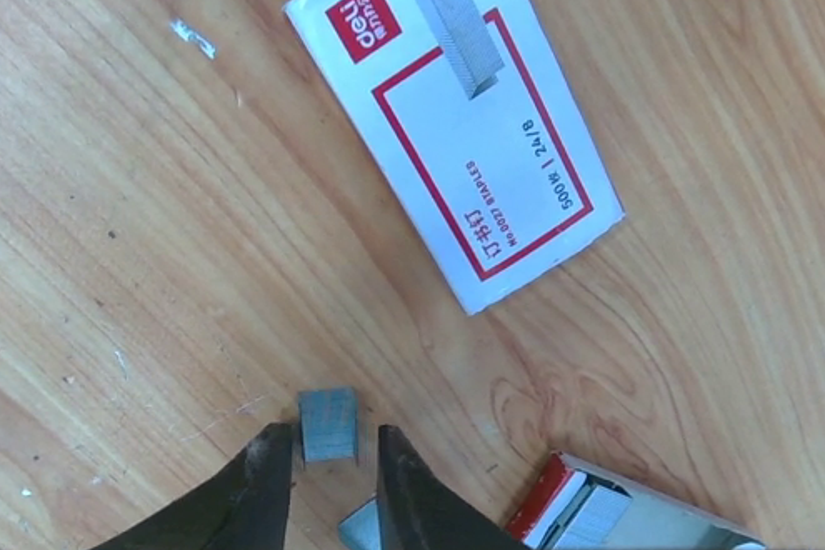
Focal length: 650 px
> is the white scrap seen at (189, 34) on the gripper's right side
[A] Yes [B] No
[B] No
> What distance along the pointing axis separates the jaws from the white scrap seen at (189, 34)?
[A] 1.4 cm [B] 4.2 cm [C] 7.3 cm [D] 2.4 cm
[B] 4.2 cm
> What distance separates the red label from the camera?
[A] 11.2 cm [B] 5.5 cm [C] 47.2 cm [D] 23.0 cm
[A] 11.2 cm
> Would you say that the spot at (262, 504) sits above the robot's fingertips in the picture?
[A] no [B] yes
[A] no
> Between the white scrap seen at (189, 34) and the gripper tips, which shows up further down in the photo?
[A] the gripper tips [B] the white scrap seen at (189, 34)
[A] the gripper tips
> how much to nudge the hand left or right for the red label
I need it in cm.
right: 0.7 cm
